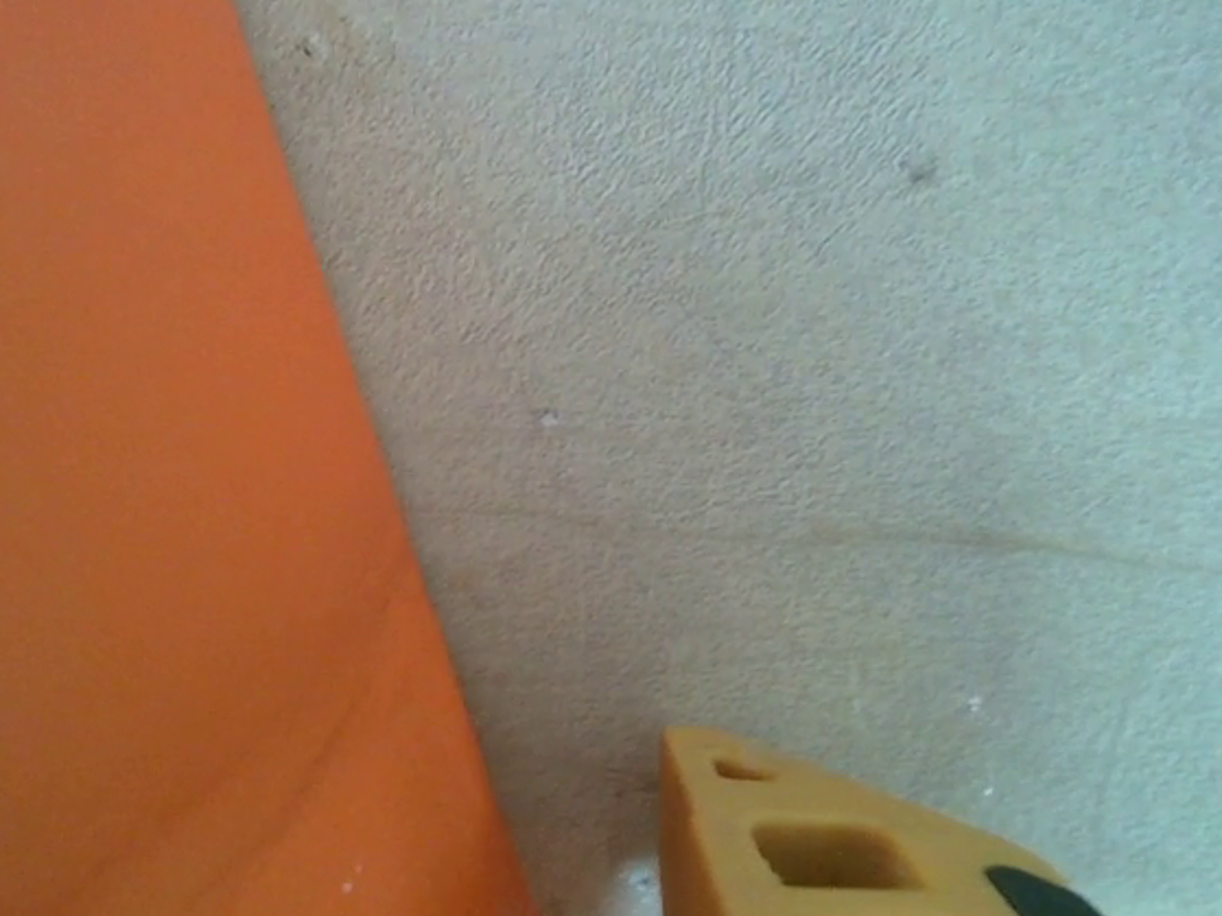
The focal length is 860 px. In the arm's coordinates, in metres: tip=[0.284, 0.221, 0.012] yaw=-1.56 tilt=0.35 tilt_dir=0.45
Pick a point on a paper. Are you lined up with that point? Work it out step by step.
Paper: pixel (110, 508)
Going straight down, the gripper lands at: (569, 761)
Offset right in the picture ≈ -0.034 m
Offset up in the picture ≈ 0.032 m
Picture right, in the arm's axes = (cos(yaw), sin(yaw)) = (cos(-1.56), sin(-1.56)) = (0.011, -1.000)
Picture up, in the arm's axes = (-sin(yaw), cos(yaw)) = (1.000, 0.011)
Move = offset right × picture right + offset up × picture up = -0.034 × (0.011, -1.000) + 0.032 × (1.000, 0.011) = (0.032, 0.034) m
Target = tip + move = (0.284, 0.221) + (0.032, 0.034) = (0.316, 0.255) m
Length of the move = √(0.032² + 0.034²) = 0.047 m
Lined up (within 0.02 m)? 0.047 ≥ 0.02, so no
